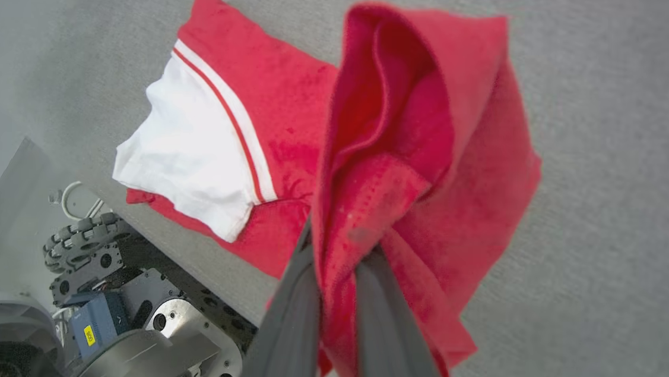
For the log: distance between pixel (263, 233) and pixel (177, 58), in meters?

My estimate is 0.165 m.

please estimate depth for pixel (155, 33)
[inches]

Close to 10.7 in.

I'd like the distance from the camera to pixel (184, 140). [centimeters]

It's 22.7 cm away.

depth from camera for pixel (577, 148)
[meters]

0.174 m from the camera.

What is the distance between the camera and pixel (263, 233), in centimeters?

I'd estimate 21.3 cm.

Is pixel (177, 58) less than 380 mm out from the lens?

Yes.

